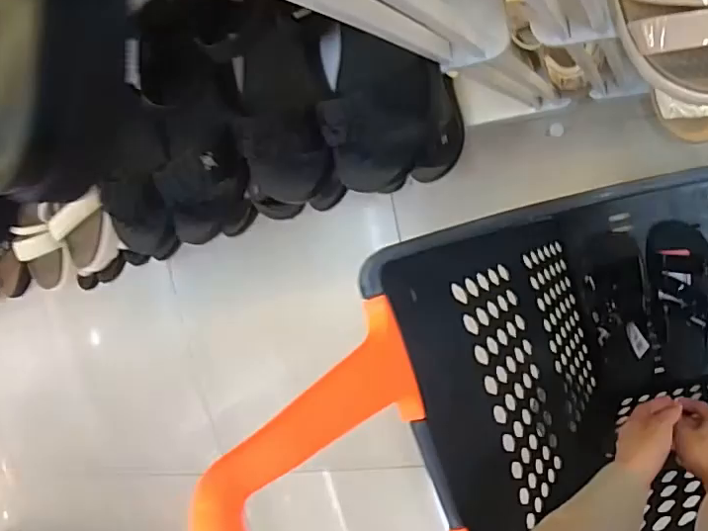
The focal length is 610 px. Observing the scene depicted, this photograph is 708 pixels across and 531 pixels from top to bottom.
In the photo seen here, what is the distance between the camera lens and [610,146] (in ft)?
3.163

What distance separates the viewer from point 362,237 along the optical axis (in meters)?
1.209

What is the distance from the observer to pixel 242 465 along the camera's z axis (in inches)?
13.44

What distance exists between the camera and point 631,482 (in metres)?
0.452

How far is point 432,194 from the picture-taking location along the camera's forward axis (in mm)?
1111

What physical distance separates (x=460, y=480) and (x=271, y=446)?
0.660ft

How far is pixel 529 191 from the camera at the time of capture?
40.81 inches

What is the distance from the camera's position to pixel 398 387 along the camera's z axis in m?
0.473

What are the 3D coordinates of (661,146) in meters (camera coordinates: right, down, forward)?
(0.504, -0.217, 0.933)

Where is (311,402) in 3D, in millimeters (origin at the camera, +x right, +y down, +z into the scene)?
(-30, 89, 403)

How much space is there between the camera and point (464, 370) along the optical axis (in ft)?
1.765

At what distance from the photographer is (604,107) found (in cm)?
94.1

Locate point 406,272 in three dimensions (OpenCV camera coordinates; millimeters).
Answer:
(45, 6, 519)
